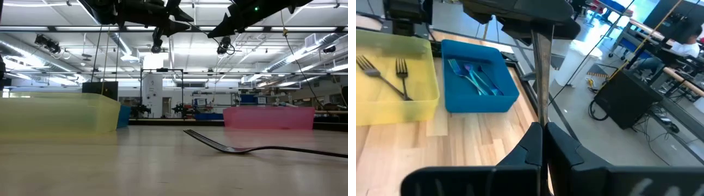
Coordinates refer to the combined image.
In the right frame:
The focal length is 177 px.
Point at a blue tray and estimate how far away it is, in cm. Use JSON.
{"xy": [480, 103], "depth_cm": 43.4}
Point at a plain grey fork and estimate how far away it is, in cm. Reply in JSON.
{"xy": [541, 76], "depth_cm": 10.6}
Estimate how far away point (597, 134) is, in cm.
201.1
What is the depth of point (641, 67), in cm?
264.5
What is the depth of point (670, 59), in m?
2.226
